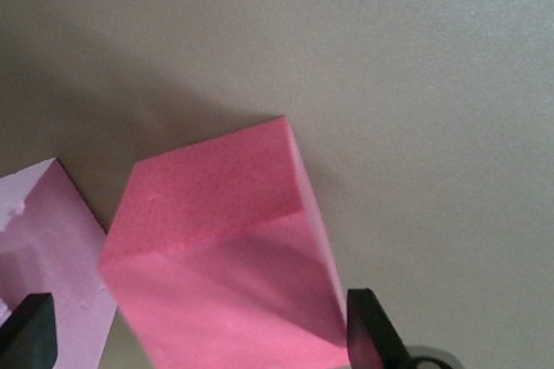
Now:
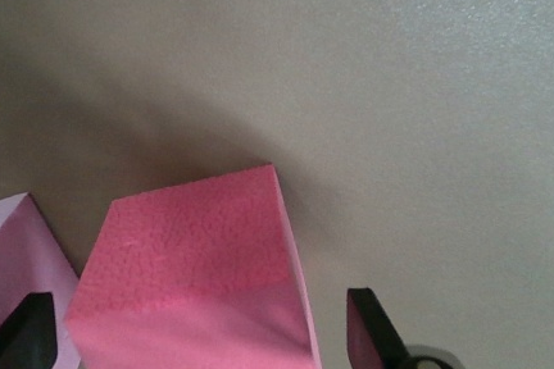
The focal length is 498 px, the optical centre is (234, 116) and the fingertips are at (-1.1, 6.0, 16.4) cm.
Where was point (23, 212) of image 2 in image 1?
[53, 174]
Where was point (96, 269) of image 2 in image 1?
[124, 221]
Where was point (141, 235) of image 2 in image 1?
[164, 189]
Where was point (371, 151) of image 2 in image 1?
[382, 99]
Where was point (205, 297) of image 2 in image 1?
[226, 234]
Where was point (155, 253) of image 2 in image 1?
[178, 202]
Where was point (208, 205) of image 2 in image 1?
[225, 158]
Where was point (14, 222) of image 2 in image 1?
[45, 183]
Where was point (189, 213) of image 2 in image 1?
[207, 166]
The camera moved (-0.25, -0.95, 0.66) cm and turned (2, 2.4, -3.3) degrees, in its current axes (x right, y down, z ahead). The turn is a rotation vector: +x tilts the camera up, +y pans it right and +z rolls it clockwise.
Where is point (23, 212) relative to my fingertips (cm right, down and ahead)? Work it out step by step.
In image 1: (53, 174)
Lens distortion: small
With the camera's turn undone = (53, 174) rotated by (-2, -2.4, 3.3) degrees = (25, 181)
Parallax in y = 181 − 212 = -31 px
Pixels from centre = 181 − 116 = 65 px
Depth = (focal length × move down − pixels from centre × move ahead) / parallax = (498 × (-0.95) − 65 × 0.66) / (-31) = (-473.1 − 42.9) / (-31) = -516 / (-31) = 16.6 cm
Right of the camera = (x − centre x) × depth / focal length = (23 − 234) × 16.6 / 498 = -7.0 cm
Down from the camera = (y − centre y) × depth / focal length = (212 − 116) × 16.6 / 498 = 3.2 cm
From the fingertips = (right, down, depth) − fingertips = (-7.0, 3.2, 16.6) − (-1.1, 6.0, 16.4) = (-5.9, -2.8, 0.2) cm
Would the fingertips close on that exact spot? no
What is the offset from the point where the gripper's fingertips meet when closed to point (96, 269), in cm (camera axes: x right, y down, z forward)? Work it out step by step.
In image 1: (124, 221)
Lens distortion: small
With the camera's turn undone = (124, 221) rotated by (-2, -2.4, 3.3) degrees = (94, 233)
Parallax in y = 233 − 269 = -36 px
Pixels from centre = 233 − 116 = 117 px
Depth = (focal length × move down − pixels from centre × move ahead) / parallax = (498 × (-0.95) − 117 × 0.66) / (-36) = (-473.1 − 77.22) / (-36) = -550.32 / (-36) = 15.3 cm
Right of the camera = (x − centre x) × depth / focal length = (96 − 234) × 15.3 / 498 = -4.2 cm
Down from the camera = (y − centre y) × depth / focal length = (269 − 116) × 15.3 / 498 = 4.7 cm
From the fingertips = (right, down, depth) − fingertips = (-4.2, 4.7, 15.3) − (-1.1, 6.0, 16.4) = (-3.1, -1.3, -1.1) cm
Would the fingertips close on that exact spot? maybe
